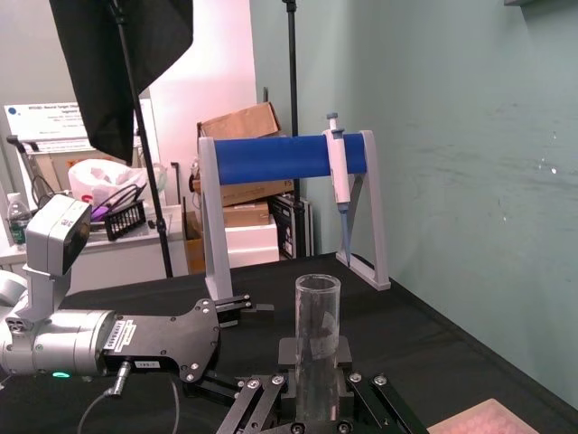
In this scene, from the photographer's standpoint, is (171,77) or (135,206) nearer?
(135,206)

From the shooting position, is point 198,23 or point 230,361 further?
point 198,23

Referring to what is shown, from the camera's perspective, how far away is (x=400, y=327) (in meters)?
0.522

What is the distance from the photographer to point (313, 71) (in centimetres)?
154.7

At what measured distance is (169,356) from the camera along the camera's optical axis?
12.05 inches

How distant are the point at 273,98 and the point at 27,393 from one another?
2008 millimetres

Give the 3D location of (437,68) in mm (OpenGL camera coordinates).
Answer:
(355, 378, -864)

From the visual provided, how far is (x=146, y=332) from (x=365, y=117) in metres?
1.062

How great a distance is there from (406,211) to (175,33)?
0.891 m

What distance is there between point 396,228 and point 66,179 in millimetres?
1407

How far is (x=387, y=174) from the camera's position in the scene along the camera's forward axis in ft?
3.698

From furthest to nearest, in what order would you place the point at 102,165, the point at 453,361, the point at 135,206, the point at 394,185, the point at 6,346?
the point at 102,165
the point at 135,206
the point at 394,185
the point at 453,361
the point at 6,346

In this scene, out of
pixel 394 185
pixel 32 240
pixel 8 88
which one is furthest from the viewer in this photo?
pixel 8 88

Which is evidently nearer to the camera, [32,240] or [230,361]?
[32,240]

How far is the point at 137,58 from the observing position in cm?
105.0

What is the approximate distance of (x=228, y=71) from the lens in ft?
8.078

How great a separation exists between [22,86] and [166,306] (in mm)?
2443

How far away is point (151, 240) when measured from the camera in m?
1.159

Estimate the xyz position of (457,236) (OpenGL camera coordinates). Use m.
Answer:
(0.409, -0.034, -0.879)

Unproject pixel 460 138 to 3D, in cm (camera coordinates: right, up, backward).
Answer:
(39.1, 19.6, -82.6)

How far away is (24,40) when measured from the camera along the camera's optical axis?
2.184 meters

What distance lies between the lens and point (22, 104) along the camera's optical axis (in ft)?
7.439

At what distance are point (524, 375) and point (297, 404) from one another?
0.405 metres
